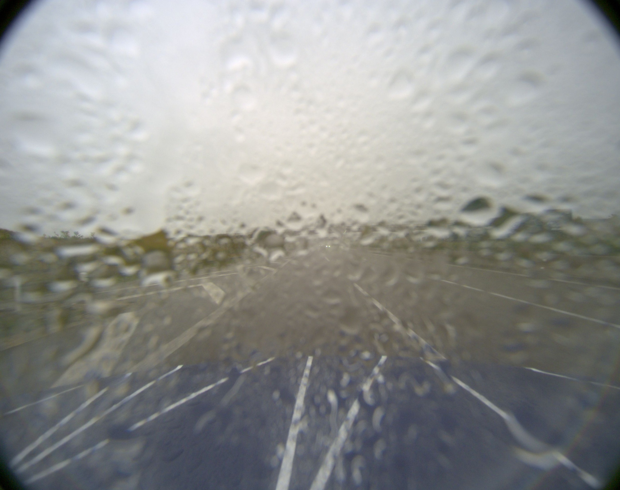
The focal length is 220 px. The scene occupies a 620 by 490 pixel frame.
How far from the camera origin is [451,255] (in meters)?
15.7

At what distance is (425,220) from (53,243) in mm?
93182

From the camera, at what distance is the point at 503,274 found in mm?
9887

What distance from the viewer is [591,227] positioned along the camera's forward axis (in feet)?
59.8

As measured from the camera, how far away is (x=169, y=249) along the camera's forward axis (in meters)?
49.6

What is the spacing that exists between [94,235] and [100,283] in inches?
2099

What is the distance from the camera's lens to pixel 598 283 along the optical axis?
7561mm

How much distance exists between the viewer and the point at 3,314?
257 inches

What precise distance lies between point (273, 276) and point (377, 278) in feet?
18.0

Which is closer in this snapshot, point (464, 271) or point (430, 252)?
point (464, 271)

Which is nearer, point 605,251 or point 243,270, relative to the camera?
point 605,251

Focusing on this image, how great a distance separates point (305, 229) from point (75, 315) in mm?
65008

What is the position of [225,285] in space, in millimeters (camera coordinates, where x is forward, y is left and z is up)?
(9854, 3898, -1733)

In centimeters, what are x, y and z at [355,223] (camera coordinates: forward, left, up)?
(7041, -1435, 767)

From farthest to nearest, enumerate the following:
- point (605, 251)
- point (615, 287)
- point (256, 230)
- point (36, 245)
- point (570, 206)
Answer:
1. point (256, 230)
2. point (36, 245)
3. point (570, 206)
4. point (605, 251)
5. point (615, 287)

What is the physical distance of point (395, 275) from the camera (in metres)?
10.6

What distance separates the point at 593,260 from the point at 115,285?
959 inches

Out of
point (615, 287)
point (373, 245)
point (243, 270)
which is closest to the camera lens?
point (615, 287)

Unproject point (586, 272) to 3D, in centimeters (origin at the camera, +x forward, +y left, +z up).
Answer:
(794, -1005, -90)

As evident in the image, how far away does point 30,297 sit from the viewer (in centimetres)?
1282

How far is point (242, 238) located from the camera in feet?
237

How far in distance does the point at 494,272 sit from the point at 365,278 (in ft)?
21.7
